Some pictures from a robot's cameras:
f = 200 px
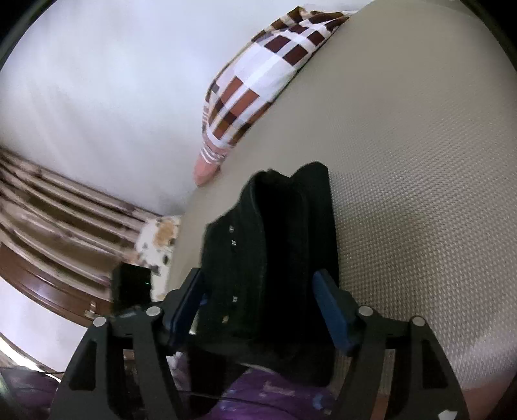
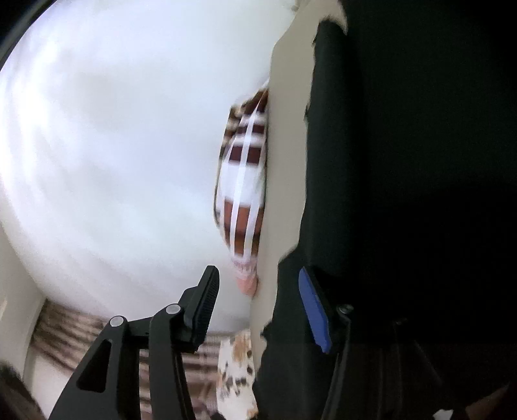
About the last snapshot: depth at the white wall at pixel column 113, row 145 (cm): 52.7
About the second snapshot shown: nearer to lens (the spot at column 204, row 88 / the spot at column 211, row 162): spot at column 204, row 88
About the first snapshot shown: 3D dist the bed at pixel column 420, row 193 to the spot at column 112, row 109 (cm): 98.1
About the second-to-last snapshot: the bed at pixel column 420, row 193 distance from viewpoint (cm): 10.2
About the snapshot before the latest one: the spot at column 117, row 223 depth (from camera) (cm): 111.7
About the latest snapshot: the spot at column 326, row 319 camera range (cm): 6.4
